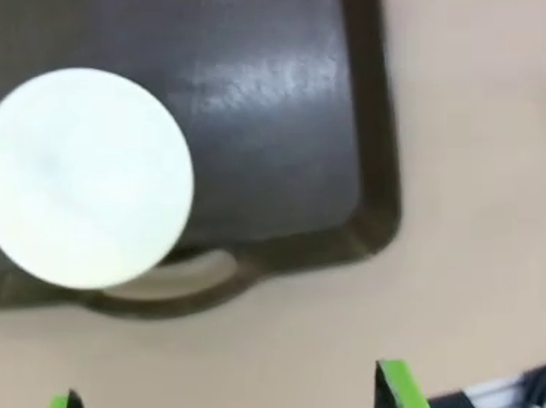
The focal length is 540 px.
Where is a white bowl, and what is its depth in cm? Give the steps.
Pixel: (85, 181)
Edges: (82, 68), (82, 289)
Size in pixels = 289 - 68 = 221 px
Physical size ~ 10.7 cm
Distance = focal length * physical size / size in pixels = 540 * 10.7 / 221 = 26.1 cm
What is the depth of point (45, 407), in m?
0.333
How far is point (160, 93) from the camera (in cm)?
30.0
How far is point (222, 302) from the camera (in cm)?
32.9
